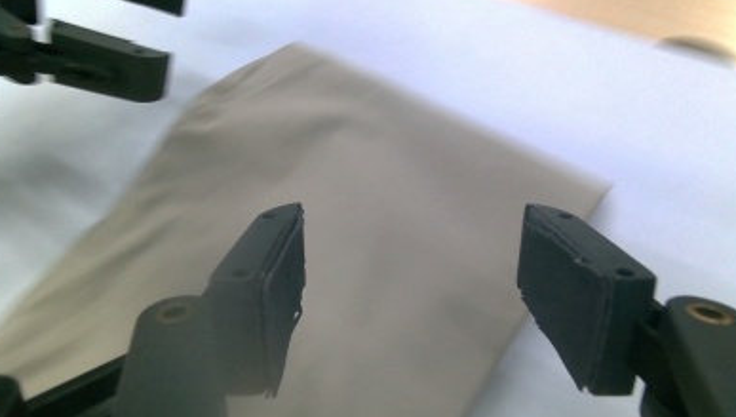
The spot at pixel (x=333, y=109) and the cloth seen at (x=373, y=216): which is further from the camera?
the spot at pixel (x=333, y=109)
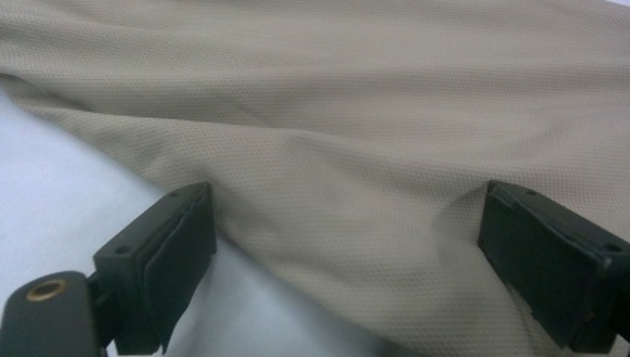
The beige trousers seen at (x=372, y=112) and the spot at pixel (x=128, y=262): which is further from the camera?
the beige trousers seen at (x=372, y=112)
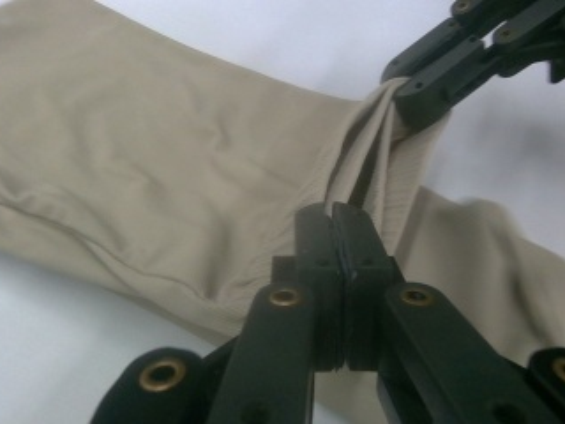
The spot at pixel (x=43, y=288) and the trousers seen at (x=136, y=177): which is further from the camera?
the trousers seen at (x=136, y=177)
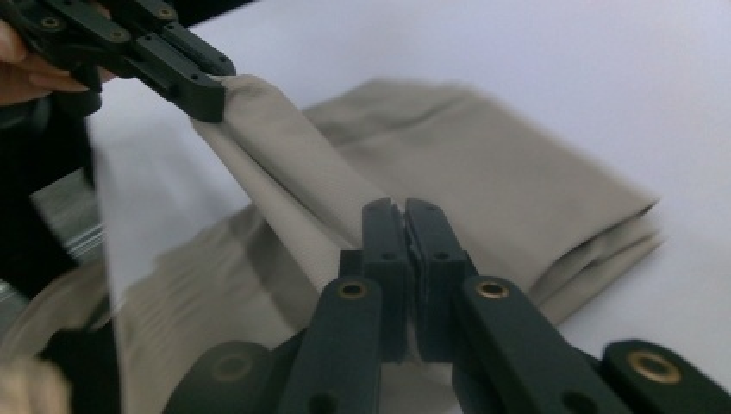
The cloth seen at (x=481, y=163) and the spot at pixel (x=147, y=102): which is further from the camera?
the spot at pixel (x=147, y=102)
